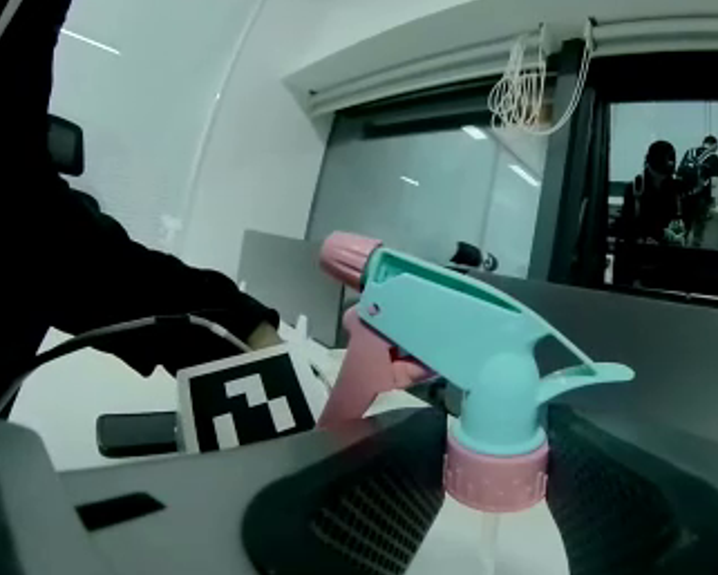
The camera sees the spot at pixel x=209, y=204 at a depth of 1.613 m.
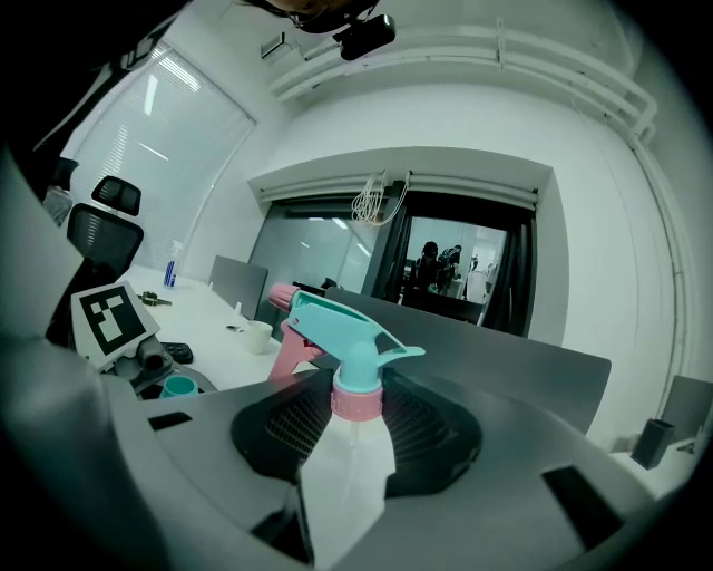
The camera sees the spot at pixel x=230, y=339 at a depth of 0.447 m.
